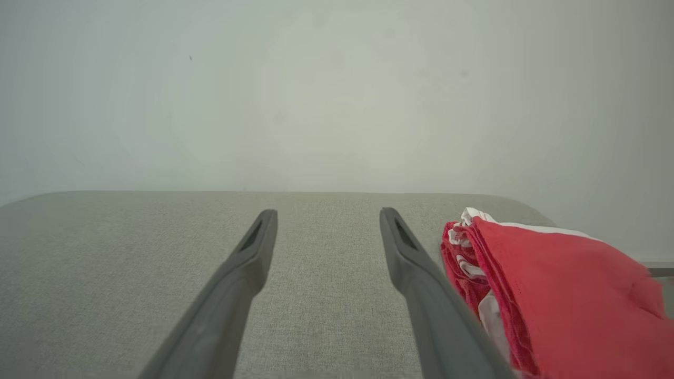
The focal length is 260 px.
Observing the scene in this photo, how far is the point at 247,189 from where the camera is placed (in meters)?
0.660

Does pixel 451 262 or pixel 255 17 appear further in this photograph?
pixel 255 17

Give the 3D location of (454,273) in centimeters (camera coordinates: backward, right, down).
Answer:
(-26.9, 12.2, 6.6)

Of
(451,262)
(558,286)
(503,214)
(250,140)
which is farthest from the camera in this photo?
(250,140)

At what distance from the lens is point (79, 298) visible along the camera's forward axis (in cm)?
25.2

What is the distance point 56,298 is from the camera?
0.251 metres

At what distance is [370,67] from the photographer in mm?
516

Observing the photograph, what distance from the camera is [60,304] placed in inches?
9.65

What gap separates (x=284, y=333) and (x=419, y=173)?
1.627ft

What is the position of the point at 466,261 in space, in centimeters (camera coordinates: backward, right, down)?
(-25.9, 13.0, 5.1)

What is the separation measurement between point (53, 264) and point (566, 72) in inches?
34.76

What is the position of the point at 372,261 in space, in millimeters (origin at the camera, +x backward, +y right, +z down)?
(-297, 39, 59)

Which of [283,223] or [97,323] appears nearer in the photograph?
[97,323]

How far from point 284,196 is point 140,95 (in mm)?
429

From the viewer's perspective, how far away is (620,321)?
0.181 m

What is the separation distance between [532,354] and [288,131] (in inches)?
21.93

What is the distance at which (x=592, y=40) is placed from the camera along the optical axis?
1.504ft

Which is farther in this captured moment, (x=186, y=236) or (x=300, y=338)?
(x=186, y=236)

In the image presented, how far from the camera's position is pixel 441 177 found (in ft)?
2.007

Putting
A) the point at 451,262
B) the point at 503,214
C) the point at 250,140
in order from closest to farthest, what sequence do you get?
the point at 451,262, the point at 503,214, the point at 250,140

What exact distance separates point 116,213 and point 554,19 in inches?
32.59

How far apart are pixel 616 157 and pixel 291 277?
30.10 inches

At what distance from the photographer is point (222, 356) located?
61mm
